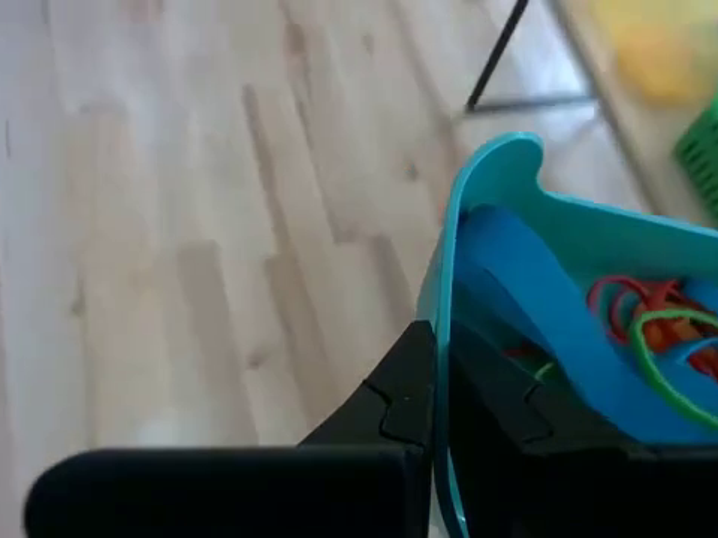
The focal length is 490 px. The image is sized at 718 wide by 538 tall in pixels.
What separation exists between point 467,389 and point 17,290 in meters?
0.35

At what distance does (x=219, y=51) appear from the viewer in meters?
0.43

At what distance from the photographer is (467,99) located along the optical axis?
1.510 feet

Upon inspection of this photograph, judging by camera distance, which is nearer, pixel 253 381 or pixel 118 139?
pixel 253 381

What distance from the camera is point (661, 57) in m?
0.31

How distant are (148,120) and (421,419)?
0.39m

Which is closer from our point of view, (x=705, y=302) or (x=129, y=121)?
(x=705, y=302)

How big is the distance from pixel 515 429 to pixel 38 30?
479mm

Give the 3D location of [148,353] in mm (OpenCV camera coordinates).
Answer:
(-138, 56, 336)

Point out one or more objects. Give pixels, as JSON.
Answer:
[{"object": "teal tray", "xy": [627, 299]}]

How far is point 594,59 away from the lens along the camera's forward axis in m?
0.30

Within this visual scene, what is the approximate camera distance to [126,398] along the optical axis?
0.33 meters

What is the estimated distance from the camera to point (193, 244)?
1.202ft

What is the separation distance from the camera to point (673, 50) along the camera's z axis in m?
0.31

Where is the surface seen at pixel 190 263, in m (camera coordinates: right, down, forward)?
(-0.119, -0.004, 0.361)

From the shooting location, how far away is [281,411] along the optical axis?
0.34 meters

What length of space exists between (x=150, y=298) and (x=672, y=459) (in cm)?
35.5

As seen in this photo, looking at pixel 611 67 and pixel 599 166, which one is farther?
pixel 599 166
